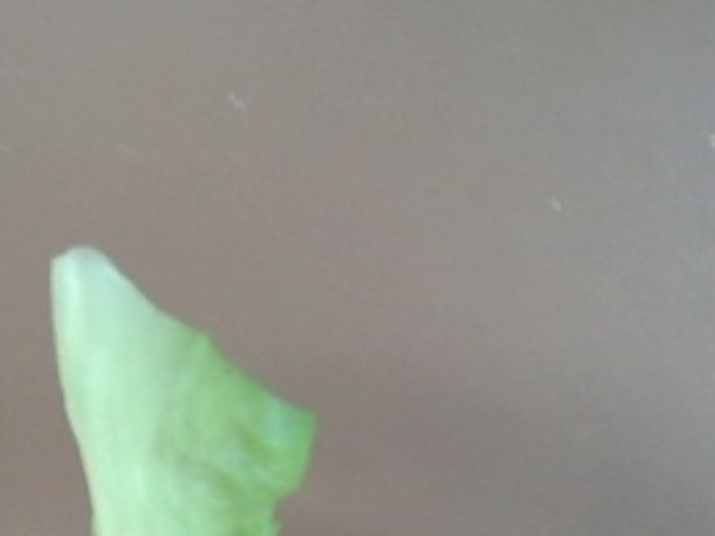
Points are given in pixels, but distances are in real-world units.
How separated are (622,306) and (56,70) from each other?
0.208 meters

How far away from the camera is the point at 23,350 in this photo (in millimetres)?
364

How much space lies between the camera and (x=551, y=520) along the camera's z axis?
0.394m

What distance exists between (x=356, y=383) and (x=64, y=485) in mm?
112

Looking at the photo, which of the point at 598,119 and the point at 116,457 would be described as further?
the point at 598,119

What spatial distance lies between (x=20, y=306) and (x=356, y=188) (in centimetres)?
12.2

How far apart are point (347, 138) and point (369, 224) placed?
29mm

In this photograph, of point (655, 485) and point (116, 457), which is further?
point (655, 485)

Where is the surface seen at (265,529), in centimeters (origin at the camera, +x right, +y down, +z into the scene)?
(-1.5, 4.3, 17.2)

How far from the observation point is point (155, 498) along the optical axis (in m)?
0.154

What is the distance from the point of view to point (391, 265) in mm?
373

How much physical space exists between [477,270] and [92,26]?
152mm

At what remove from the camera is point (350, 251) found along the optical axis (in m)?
0.371

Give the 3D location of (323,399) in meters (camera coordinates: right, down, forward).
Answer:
(-0.013, 0.047, 0.377)

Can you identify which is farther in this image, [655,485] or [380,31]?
[655,485]

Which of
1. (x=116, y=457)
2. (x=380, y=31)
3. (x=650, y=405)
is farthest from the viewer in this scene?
(x=650, y=405)

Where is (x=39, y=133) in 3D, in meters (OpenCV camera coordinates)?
(-0.107, -0.045, 0.353)

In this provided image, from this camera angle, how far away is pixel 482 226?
14.72 inches

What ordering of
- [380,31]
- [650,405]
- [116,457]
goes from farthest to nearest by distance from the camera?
[650,405]
[380,31]
[116,457]

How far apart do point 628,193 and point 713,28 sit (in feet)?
0.186

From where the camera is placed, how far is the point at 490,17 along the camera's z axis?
36.3 cm

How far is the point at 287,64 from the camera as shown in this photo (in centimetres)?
35.9

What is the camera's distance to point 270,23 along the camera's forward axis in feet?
1.168
